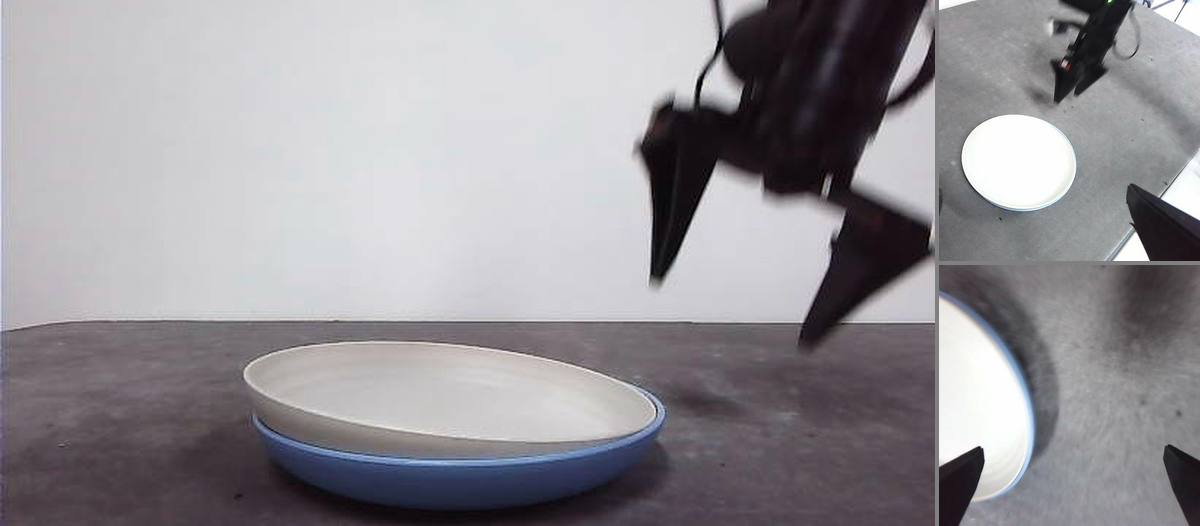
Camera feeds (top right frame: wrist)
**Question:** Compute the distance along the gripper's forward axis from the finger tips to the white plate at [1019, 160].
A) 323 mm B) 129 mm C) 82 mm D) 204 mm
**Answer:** A) 323 mm

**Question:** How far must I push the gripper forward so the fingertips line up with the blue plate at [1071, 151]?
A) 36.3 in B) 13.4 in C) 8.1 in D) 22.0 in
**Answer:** B) 13.4 in

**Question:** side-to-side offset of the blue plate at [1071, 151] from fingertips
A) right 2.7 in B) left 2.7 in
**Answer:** A) right 2.7 in

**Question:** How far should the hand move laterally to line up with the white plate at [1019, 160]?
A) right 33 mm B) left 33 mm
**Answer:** B) left 33 mm

